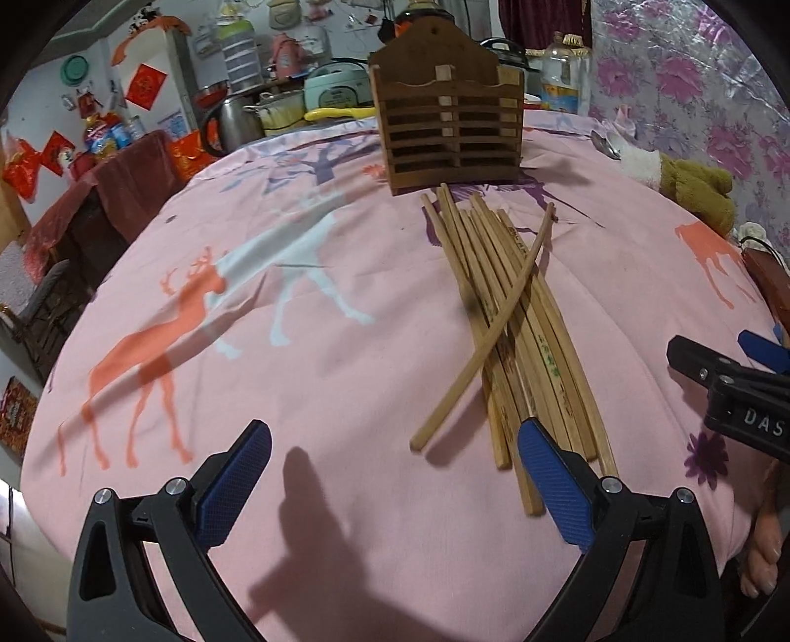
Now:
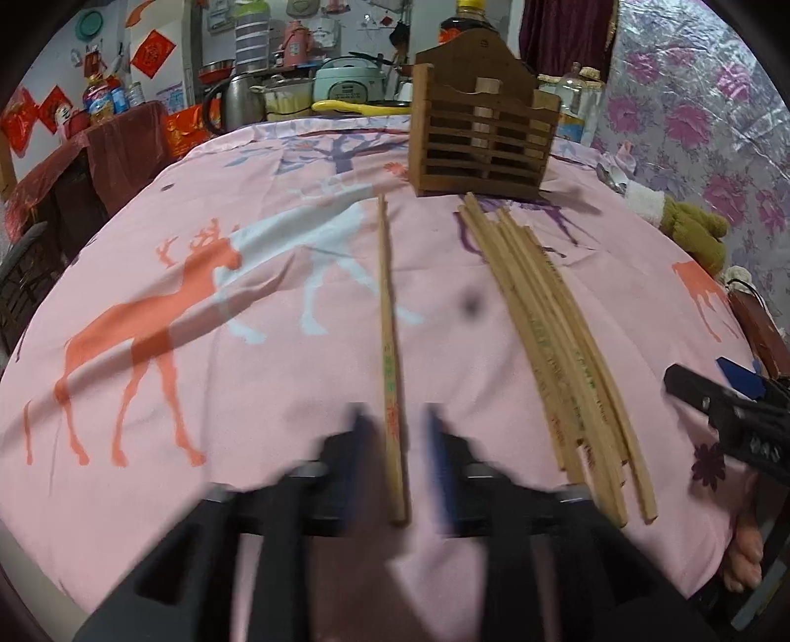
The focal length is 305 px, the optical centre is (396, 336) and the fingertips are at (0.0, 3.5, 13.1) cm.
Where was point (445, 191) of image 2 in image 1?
[418, 186]
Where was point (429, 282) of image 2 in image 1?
[388, 282]
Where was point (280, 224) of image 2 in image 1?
[258, 246]
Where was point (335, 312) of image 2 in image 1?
[299, 322]
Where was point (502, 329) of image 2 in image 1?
[455, 322]
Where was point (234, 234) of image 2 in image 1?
[221, 260]
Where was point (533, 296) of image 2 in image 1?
[496, 282]
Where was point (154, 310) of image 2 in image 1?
[157, 337]
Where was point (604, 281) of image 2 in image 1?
[585, 256]
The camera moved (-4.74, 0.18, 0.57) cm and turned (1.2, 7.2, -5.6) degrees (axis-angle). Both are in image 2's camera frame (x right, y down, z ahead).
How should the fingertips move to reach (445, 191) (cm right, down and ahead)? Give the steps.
In image 1: (418, 186)
Lens distortion: small
With the camera's turn undone = (418, 186) rotated by (-1.2, -7.2, 5.6) degrees = (394, 195)
Shift in x = 394 − 445 = -51 px
Pixels from centre = 394 − 396 = -2 px
Depth = (focal length × move right − pixels from centre × move ahead) ÷ shift = (305 × (-4.74) − (-2) × 0.57) ÷ (-51) = (-1445.7 − (-1.14)) ÷ (-51) = -1444.56 ÷ (-51) = 28.3 cm
Right of the camera ≈ 5.0 cm
Down from the camera ≈ -14.8 cm
From the fingertips = (right, down, depth) − fingertips = (5.0, -14.8, 28.3) − (0.0, 3.5, 13.1) = (5.0, -18.3, 15.2) cm
Would the fingertips close on that exact spot? no
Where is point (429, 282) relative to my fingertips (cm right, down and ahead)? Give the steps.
In image 1: (388, 282)
Lens distortion: small
With the camera's turn undone = (388, 282) rotated by (-1.2, -7.2, 5.6) degrees = (355, 286)
Shift in x = 355 − 429 = -74 px
Pixels from centre = 355 − 396 = -41 px
Depth = (focal length × move right − pixels from centre × move ahead) ÷ shift = (305 × (-4.74) − (-41) × 0.57) ÷ (-74) = (-1445.7 − (-23.37)) ÷ (-74) = -1422.33 ÷ (-74) = 19.2 cm
Right of the camera = (x − centre x) × depth ÷ focal length = (429 − 396) × 19.2 ÷ 305 = 2.1 cm
Down from the camera = (y − centre y) × depth ÷ focal length = (282 − 336) × 19.2 ÷ 305 = -3.4 cm
From the fingertips = (right, down, depth) − fingertips = (2.1, -3.4, 19.2) − (0.0, 3.5, 13.1) = (2.1, -6.9, 6.1) cm
Would the fingertips close on that exact spot? no
